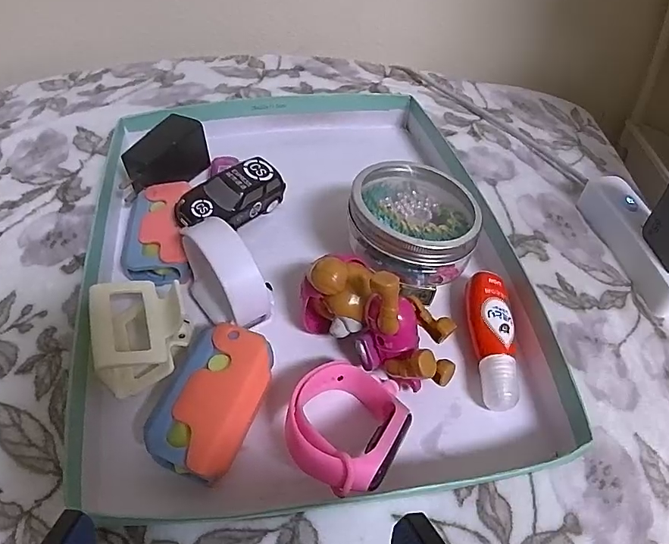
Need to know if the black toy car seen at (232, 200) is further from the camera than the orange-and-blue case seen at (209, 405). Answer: Yep.
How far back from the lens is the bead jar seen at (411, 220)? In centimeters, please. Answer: Maybe 23.0 cm.
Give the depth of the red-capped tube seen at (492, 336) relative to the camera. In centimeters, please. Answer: Depth: 22.2 cm.
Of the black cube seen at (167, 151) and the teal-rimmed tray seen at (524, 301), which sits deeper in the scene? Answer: That would be the black cube.
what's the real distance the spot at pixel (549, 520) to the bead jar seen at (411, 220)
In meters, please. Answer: Looks like 0.158 m.
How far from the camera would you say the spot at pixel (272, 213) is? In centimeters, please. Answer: 29.2 cm.
